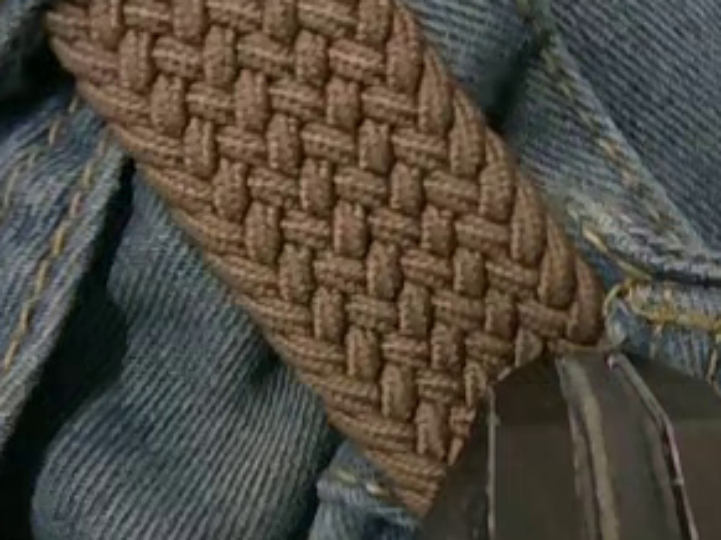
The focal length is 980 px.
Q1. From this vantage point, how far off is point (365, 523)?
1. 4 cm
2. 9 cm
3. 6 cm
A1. 2

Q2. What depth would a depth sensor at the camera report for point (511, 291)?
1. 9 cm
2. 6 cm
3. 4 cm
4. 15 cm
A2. 1

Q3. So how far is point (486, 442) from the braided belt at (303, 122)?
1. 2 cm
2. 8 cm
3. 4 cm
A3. 3

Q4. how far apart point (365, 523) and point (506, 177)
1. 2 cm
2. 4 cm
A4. 2

